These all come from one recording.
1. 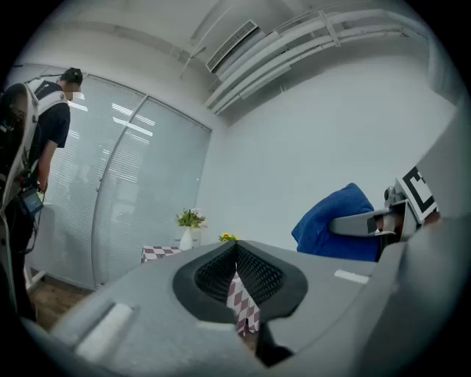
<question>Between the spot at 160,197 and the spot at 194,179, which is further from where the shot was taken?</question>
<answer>The spot at 194,179</answer>
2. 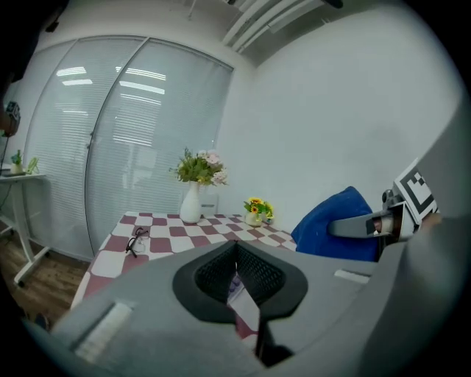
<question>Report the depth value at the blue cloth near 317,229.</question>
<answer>14 cm</answer>
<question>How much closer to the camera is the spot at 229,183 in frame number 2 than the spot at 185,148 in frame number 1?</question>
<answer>27 cm</answer>
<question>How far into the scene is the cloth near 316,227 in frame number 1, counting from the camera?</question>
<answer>14 cm</answer>
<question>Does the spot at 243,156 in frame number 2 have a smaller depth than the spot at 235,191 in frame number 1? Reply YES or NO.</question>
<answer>YES</answer>
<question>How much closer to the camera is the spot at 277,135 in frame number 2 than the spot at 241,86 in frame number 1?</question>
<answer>49 cm</answer>
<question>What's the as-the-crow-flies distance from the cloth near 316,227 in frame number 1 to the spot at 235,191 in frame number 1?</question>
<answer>111 cm</answer>
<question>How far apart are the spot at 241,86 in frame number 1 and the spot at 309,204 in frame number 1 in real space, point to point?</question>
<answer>164 cm</answer>
